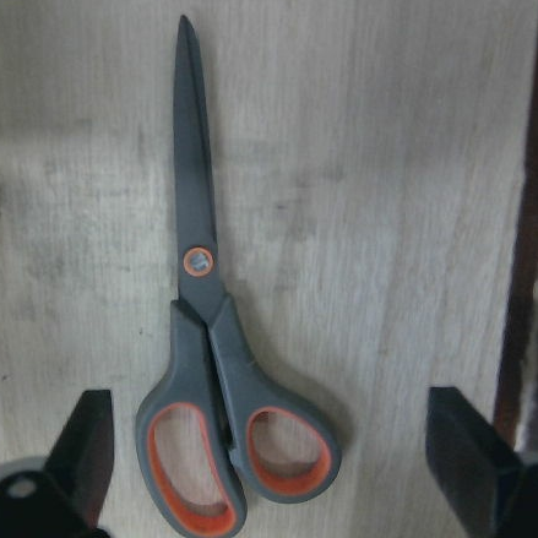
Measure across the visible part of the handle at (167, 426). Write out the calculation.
Physical size ≈ 3.3 cm
Edges: (136, 434), (221, 414)
Size in the image = sqrt((221 - 136)^2 + (434 - 414)^2) = 87 px
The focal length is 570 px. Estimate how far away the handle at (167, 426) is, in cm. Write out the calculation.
Depth = focal length * physical size / size in the image = 570 * 3.3 / 87 = 21.6 cm
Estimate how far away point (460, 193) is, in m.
0.21
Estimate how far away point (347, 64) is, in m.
0.20
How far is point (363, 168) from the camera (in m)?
0.20
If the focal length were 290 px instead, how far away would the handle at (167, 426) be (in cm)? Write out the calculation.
Depth = focal length * physical size / size in the image = 290 * 3.3 / 87 = 11.0 cm
